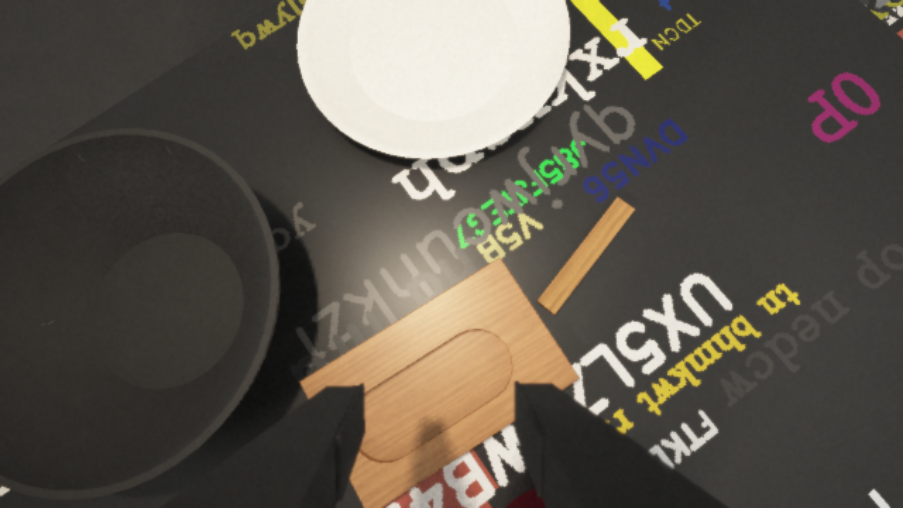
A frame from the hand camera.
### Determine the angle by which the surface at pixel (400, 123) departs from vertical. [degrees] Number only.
68

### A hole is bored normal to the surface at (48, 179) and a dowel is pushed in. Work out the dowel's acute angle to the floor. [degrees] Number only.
29

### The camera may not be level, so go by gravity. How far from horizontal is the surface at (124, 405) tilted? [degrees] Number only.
44

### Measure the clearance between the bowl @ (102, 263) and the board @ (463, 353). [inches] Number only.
1.0

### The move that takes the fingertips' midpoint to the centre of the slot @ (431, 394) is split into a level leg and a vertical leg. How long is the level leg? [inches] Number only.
0.5

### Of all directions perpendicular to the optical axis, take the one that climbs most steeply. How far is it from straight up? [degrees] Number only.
77

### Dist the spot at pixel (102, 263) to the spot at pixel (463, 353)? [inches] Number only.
7.9

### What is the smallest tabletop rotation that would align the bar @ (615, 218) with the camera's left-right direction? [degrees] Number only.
51

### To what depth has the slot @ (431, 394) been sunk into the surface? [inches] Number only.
0.2

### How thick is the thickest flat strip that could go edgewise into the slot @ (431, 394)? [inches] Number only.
1.4

